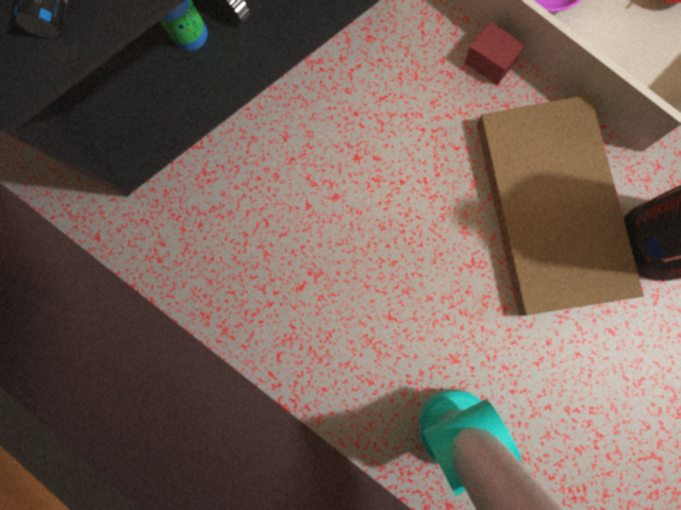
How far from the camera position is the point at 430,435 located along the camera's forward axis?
414 millimetres

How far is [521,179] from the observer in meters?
0.524

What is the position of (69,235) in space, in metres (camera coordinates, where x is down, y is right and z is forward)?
(-0.024, -0.325, 0.585)

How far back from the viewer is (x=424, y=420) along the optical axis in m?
0.488

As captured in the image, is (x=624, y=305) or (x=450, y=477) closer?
(x=450, y=477)

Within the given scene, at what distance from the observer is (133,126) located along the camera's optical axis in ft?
1.948

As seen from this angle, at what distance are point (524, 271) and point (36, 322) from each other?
1.429 feet

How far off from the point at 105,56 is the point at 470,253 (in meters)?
0.401

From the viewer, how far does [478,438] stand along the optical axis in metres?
0.377

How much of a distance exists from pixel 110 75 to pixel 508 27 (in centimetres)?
48.2

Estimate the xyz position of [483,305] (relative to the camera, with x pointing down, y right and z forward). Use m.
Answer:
(0.055, 0.157, 0.534)

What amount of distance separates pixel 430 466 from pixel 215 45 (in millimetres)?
551

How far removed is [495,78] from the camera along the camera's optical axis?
22.11 inches

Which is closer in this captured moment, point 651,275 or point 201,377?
point 201,377

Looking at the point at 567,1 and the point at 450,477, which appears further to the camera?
the point at 567,1

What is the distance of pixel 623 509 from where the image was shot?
49.1cm

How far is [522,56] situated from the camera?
573 millimetres
